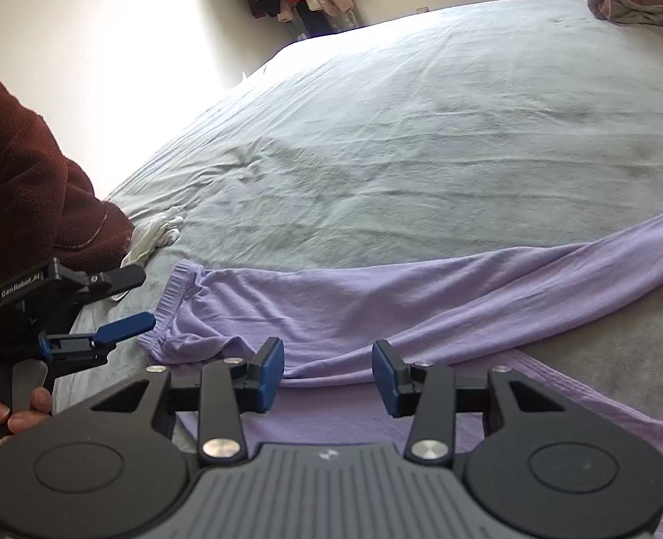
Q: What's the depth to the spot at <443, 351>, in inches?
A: The camera is 8.5 in from the spot at <443, 351>.
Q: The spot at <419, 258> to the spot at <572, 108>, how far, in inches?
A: Somewhere around 11.9 in.
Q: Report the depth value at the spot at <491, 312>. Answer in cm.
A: The camera is 21.9 cm from the spot at <491, 312>.
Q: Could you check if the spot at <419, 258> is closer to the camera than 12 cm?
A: No.
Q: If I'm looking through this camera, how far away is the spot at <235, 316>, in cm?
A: It's about 32.6 cm away.
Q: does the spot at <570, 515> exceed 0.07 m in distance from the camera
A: No.
